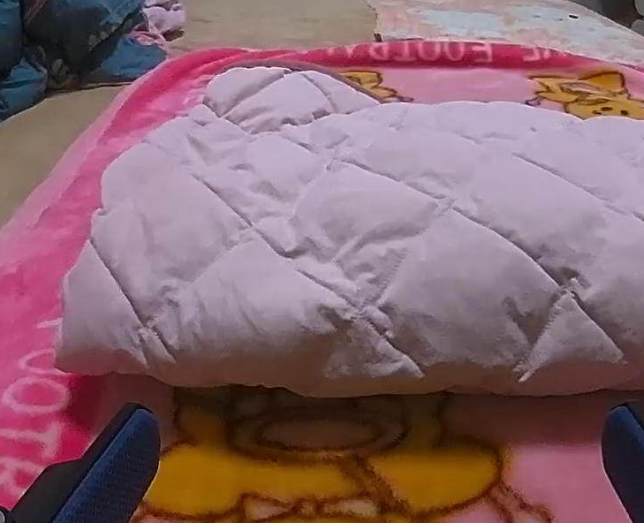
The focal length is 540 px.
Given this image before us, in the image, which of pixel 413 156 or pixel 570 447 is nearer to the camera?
pixel 570 447

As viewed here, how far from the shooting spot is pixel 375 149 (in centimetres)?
32.5

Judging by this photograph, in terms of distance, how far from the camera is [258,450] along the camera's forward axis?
0.27m

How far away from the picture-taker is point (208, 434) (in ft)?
0.92

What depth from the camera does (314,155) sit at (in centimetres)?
32.9

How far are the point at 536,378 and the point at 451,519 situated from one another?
8.2 centimetres

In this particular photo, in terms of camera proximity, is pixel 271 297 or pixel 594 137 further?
pixel 594 137

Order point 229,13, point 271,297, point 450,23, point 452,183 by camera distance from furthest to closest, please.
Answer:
point 229,13 → point 450,23 → point 452,183 → point 271,297

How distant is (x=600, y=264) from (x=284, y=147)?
20.2 cm

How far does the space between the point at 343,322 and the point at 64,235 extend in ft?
1.08

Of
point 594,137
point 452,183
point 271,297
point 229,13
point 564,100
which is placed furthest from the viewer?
point 229,13

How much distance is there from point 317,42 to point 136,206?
0.85 metres

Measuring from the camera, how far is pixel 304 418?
0.938 feet

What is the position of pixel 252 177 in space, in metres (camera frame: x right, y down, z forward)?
(-0.041, -0.049, 0.311)

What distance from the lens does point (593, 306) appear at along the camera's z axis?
0.799 ft

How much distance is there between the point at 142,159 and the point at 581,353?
0.915 ft

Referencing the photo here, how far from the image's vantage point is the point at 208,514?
247 millimetres

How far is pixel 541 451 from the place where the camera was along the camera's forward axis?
0.856ft

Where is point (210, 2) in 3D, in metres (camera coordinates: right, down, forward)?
(-0.360, -0.800, 1.533)

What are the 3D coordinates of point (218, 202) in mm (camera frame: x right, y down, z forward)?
(-57, -32, 295)

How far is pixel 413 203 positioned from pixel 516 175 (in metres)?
0.07

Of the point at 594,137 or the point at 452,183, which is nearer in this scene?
the point at 452,183

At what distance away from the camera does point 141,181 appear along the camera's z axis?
309 millimetres
